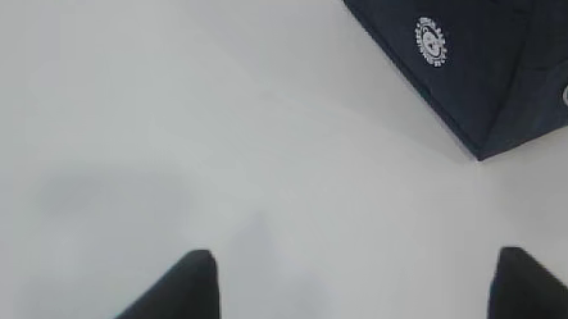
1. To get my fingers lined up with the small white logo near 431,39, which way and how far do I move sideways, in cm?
Right by 5.8 centimeters
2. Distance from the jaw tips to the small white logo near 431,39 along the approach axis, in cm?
32.5 centimeters
